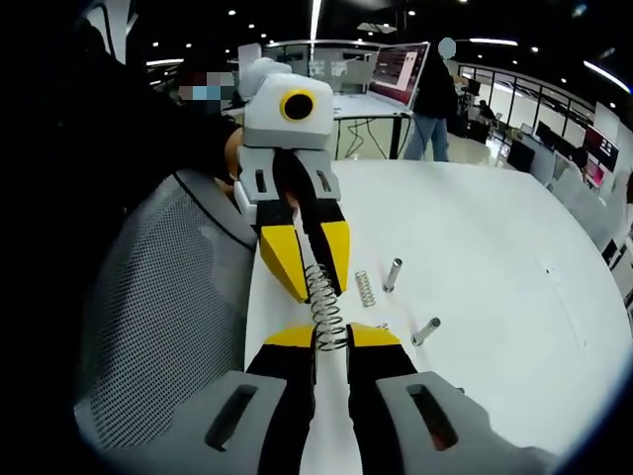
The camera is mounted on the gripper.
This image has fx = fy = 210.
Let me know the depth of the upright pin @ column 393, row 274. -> 25.0 centimeters
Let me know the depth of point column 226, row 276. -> 27.6 centimeters
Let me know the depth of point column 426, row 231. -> 36.5 centimeters
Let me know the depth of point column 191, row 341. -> 18.3 centimeters
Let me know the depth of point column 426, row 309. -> 25.0 centimeters
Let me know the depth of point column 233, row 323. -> 25.7 centimeters
